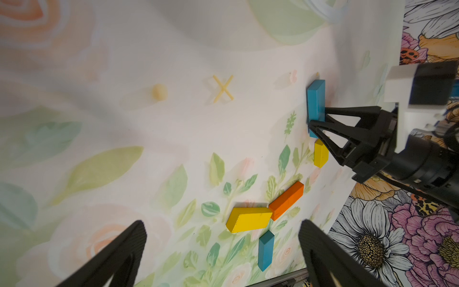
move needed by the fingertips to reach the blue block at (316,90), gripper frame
13.4 cm right, then 4.2 cm up, then 17.8 cm forward
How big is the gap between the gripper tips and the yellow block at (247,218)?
around 15.9 cm
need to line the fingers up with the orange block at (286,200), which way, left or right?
right
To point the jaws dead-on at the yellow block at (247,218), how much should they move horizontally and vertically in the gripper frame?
3.4 cm right, then 11.9 cm down
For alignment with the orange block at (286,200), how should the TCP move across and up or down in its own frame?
11.2 cm right, then 13.9 cm down
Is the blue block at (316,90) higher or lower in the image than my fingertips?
higher
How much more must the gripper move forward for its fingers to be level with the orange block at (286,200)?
around 15.3 cm
